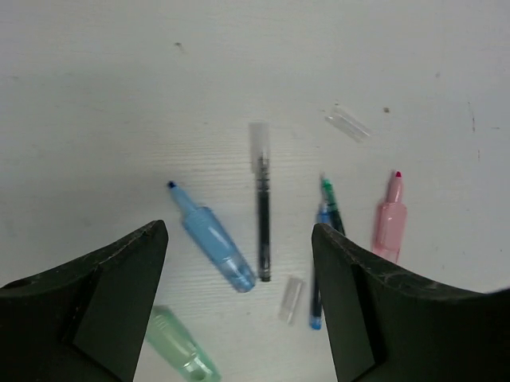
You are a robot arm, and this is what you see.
Is the blue pen at (201, 223) less than 22 cm from where the fingers end? yes
Is the red pen at (392, 210) less than 30 cm from where the fingers end? yes
Is the thin green pen at (333, 207) less than 9.8 cm from where the fingers end? no
